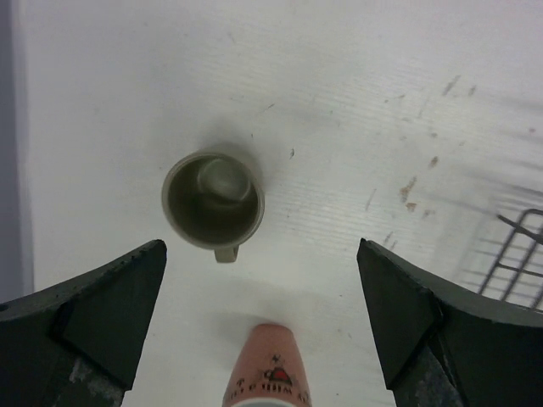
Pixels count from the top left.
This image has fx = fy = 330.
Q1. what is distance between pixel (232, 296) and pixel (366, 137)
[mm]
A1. 178 mm

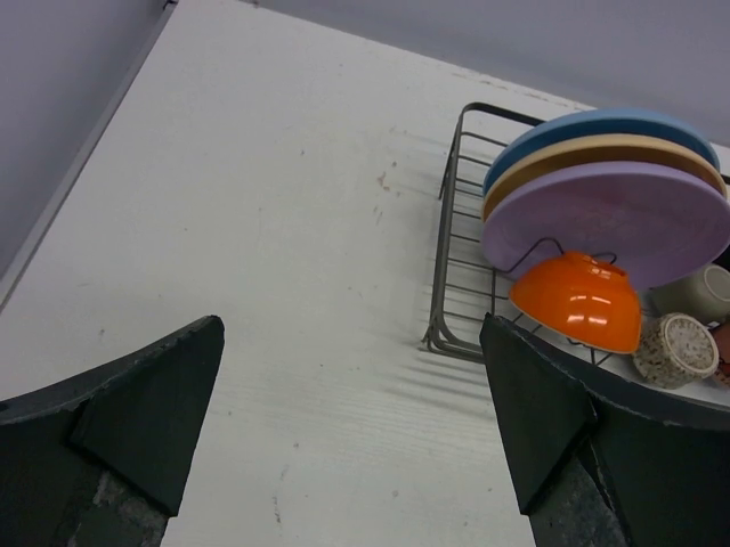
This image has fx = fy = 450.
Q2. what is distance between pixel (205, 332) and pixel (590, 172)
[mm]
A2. 300 mm

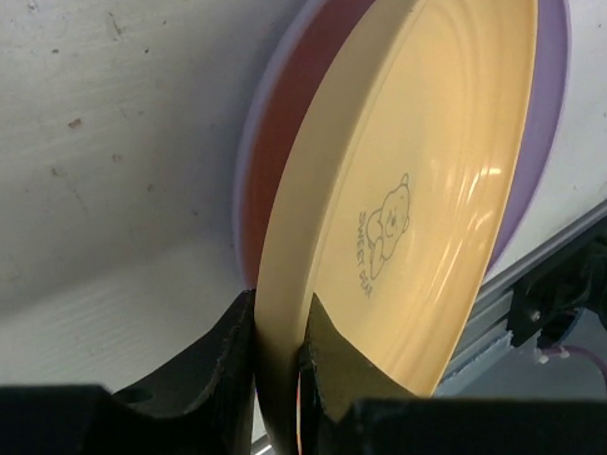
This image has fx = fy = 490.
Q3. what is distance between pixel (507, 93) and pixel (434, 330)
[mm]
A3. 120 mm

